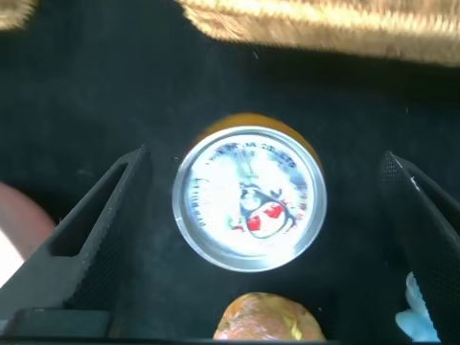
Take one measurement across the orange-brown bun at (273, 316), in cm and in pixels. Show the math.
Physical size ≈ 6.5 cm
Edges: (223, 316), (314, 317)
Size in pixels = √((314 − 223)² + (317 − 316)²) = 91 px
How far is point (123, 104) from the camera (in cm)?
20.5
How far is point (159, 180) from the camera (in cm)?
21.6
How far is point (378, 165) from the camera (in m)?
0.20
